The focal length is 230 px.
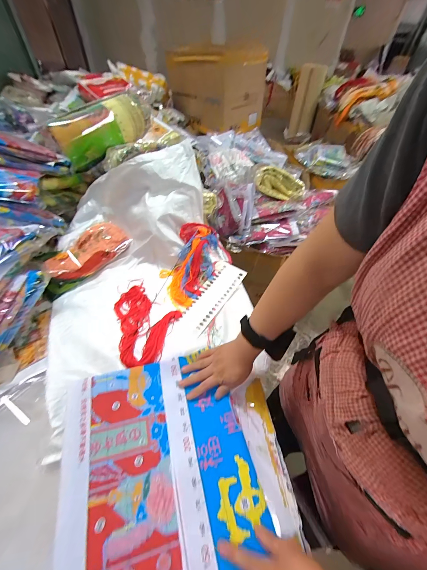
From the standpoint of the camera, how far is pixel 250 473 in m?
0.397

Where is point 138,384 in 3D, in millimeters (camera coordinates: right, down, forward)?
(-156, 208, 484)

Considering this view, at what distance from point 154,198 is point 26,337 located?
47.5 centimetres

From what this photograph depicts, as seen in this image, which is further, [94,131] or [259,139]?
[259,139]

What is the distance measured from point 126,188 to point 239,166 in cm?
103.3

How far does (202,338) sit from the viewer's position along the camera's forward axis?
22.60 inches

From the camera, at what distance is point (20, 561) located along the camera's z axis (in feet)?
1.059

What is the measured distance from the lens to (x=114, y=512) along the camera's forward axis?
0.362 m

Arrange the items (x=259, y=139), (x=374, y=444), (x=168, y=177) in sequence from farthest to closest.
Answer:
(x=259, y=139)
(x=168, y=177)
(x=374, y=444)

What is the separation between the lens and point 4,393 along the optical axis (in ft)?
1.468

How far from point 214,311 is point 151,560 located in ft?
1.442

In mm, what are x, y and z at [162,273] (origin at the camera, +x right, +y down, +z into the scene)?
(-156, -35, 709)

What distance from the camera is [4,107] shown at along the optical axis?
115.2 centimetres

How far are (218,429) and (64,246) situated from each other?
64.6cm

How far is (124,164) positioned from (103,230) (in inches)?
7.79

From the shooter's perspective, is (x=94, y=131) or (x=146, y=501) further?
(x=94, y=131)

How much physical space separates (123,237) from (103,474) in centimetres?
58.3

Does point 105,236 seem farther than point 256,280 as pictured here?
No

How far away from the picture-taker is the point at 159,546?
13.54 inches

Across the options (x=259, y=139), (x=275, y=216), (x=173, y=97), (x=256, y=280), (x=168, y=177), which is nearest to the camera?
(x=168, y=177)

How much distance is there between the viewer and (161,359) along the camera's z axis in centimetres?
52.3

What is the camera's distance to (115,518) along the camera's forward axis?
1.175 feet

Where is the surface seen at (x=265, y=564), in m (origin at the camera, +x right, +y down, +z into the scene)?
(0.072, 0.387, 0.322)
